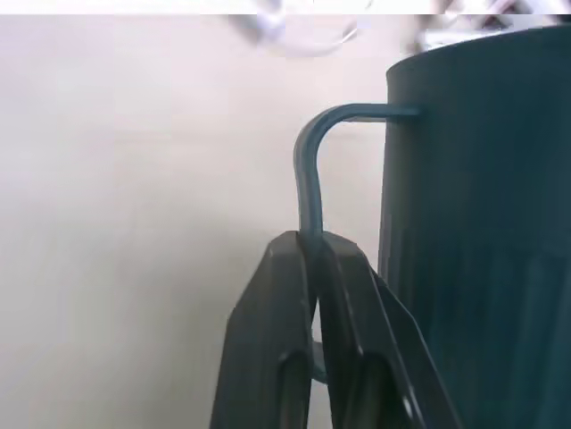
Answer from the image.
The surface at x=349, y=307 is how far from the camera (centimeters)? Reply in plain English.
The depth of the surface at x=349, y=307 is 6.3 cm.
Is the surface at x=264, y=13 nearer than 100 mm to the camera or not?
No.
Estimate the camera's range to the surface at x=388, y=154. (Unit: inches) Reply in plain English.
The surface at x=388, y=154 sits 4.2 in from the camera.
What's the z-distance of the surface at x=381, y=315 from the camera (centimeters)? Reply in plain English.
The range from the camera to the surface at x=381, y=315 is 6.2 cm.
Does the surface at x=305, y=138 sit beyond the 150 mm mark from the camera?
No.
